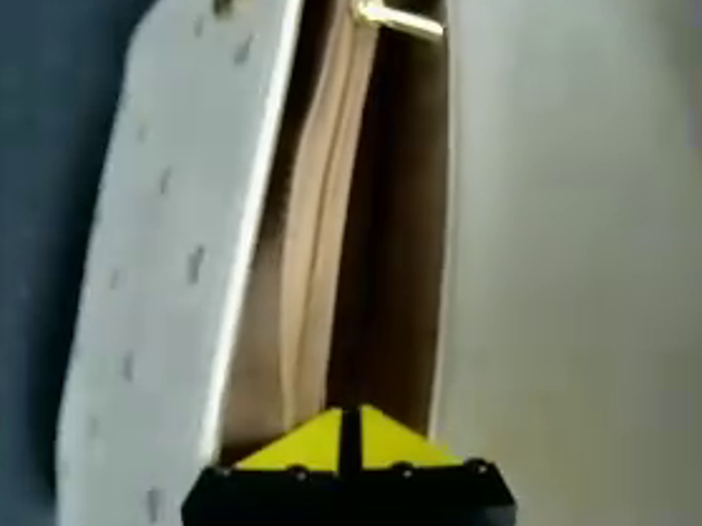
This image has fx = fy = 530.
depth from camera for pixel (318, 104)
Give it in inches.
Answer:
About 4.1 inches
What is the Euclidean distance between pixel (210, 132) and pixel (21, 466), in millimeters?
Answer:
About 155 millimeters
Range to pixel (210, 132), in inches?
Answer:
About 4.5 inches
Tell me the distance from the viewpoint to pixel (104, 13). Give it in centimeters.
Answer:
About 19.4 centimeters
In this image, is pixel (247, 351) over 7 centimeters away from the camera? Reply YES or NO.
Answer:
YES
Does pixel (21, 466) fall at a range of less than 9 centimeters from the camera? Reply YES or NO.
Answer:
NO
